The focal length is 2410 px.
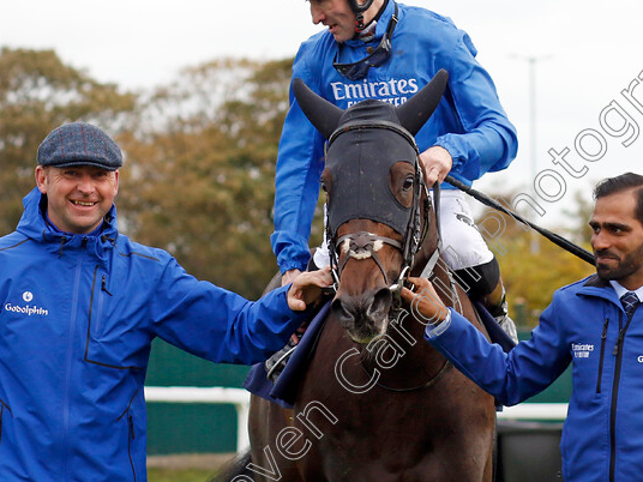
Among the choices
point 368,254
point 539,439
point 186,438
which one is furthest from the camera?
point 186,438

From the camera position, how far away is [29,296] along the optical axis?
6.66 metres

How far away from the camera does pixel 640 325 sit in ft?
21.5

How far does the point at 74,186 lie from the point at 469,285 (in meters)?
1.92

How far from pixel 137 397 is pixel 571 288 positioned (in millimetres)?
1291

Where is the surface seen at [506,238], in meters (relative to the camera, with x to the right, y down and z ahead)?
(4.38, -0.07, 56.88)

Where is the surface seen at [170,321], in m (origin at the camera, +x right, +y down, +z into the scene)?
(-0.45, 0.24, 7.19)

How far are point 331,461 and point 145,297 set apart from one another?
0.92 meters

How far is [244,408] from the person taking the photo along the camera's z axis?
693 inches

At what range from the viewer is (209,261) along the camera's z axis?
185ft

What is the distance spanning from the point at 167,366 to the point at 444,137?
17479mm

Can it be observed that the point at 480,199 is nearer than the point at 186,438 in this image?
Yes

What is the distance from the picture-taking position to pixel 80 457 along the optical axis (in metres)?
6.57

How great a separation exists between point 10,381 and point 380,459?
1.30 m

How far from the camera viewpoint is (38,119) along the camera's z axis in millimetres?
58078

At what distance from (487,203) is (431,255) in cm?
72

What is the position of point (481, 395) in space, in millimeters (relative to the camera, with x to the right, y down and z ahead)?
(510, 491, 7656)

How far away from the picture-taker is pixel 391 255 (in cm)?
645

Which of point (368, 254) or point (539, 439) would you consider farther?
point (539, 439)

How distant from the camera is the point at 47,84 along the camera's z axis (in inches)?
2391

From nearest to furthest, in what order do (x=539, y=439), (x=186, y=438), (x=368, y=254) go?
(x=368, y=254) → (x=539, y=439) → (x=186, y=438)

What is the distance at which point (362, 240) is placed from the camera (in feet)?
20.8

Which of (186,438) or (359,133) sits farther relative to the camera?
(186,438)
